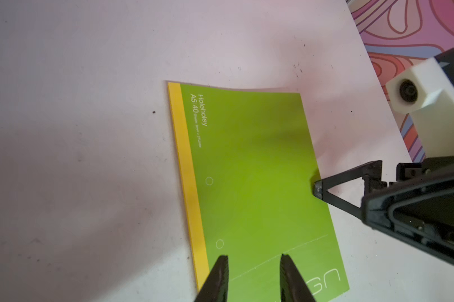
Gripper-to-yellow strip at (x=174, y=87) alignment offset, please. (in cm) 6.7 cm left, 6.8 cm up
Is the yellow strip at (x=174, y=87) still farther away than 4 cm along the line the tool tip is pointing? Yes
Project the fingertip-to-green cover at (x=263, y=216) vector onto the approach axis: how long is it? (in cm) 7.5 cm
